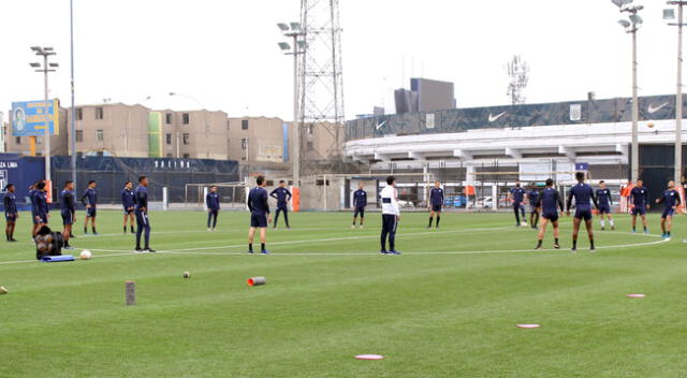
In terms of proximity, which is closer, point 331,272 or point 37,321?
point 37,321

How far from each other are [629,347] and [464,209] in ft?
180

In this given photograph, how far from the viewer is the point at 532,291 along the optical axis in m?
13.1

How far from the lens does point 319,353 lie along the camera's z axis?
8.44m

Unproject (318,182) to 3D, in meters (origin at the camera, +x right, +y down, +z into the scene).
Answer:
(-1.92, -0.53, 65.38)

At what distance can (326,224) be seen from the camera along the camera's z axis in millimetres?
38062

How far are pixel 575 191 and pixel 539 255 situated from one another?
1914mm

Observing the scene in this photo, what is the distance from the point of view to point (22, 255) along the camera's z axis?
70.3ft

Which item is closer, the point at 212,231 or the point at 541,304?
the point at 541,304

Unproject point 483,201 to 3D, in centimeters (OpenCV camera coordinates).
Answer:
(1040, 92, 6394)

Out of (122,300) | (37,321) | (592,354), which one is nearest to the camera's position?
(592,354)

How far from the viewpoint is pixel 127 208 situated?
2852cm

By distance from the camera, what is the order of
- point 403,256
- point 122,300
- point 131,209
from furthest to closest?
point 131,209 > point 403,256 > point 122,300

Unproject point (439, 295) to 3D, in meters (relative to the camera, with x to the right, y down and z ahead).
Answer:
(1.42, 1.58, 12.71)

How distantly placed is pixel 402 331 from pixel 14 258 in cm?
1373

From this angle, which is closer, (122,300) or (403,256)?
(122,300)

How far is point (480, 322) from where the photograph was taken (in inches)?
401

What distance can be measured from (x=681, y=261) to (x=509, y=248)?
514 cm

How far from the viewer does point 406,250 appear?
862 inches

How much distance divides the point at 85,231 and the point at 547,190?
17481 millimetres

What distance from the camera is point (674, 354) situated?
8.20 m

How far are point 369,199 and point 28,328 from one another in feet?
210

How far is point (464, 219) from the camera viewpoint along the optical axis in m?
43.8
